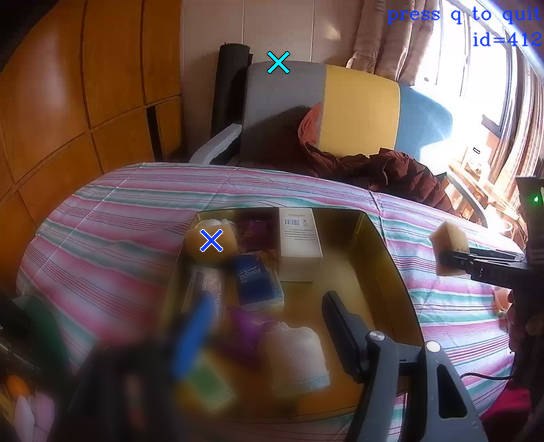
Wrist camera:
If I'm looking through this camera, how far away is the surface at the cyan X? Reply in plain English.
0.749 m from the camera.
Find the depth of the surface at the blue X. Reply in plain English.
0.260 m.
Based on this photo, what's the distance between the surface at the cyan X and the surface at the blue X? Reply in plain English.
Around 0.989 m, point to point.
